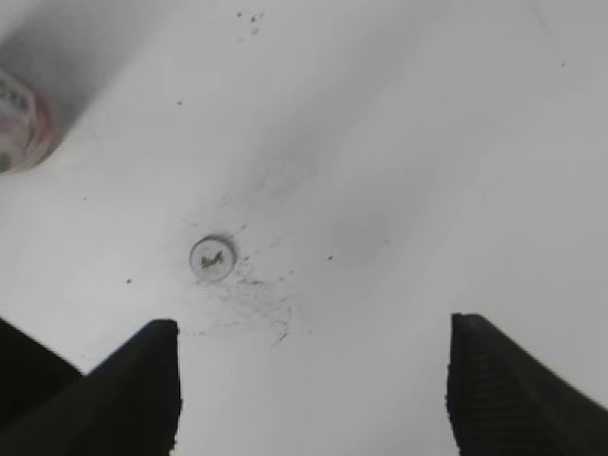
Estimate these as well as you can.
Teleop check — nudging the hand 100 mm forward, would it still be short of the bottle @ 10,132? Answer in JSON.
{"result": true}
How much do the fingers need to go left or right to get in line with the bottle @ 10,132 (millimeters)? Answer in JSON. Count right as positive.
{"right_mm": -156}
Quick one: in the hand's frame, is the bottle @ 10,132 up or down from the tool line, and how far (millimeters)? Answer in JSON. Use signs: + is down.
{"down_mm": -9}
